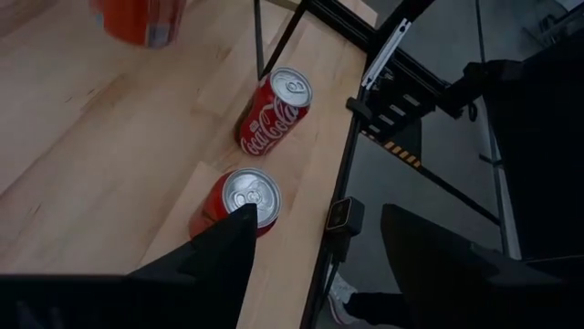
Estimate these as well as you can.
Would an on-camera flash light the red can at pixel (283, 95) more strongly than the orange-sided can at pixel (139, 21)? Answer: no
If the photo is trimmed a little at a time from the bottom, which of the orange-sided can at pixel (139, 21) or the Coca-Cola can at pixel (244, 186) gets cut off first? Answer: the Coca-Cola can
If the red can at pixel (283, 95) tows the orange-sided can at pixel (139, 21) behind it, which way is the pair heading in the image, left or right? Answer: right
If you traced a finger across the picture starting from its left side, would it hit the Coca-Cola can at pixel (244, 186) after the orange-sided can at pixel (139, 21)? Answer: yes
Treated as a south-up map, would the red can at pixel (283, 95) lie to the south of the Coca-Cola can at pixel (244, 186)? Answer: yes
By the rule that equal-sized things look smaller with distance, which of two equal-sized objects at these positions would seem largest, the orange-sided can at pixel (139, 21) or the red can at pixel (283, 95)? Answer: the orange-sided can
